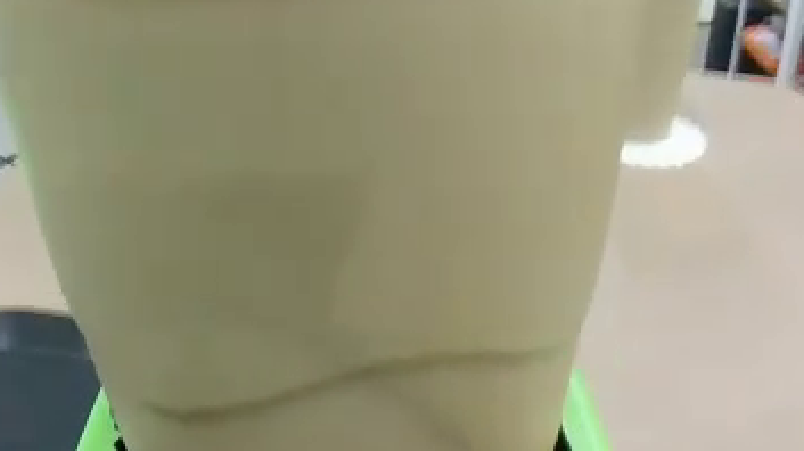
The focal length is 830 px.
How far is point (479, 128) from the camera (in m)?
0.067
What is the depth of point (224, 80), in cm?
6.2
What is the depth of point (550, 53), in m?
0.066
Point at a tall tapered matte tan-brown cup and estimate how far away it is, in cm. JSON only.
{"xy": [313, 94], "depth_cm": 6.2}
